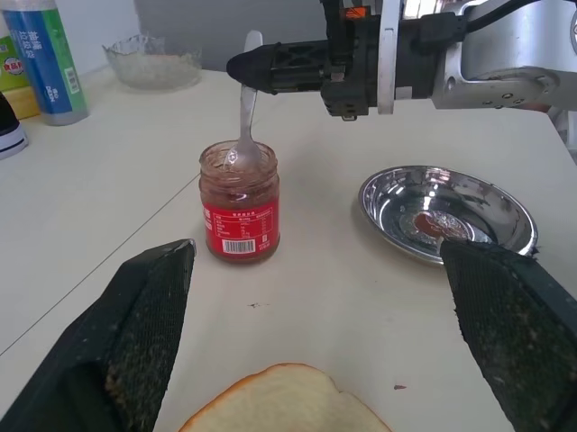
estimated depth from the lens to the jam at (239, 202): 24.1 centimeters
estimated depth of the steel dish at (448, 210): 32.6 centimeters
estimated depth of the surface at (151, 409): 7.0 centimeters
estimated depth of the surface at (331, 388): 18.4 centimeters
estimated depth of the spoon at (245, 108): 24.2 centimeters
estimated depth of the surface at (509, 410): 7.1 centimeters
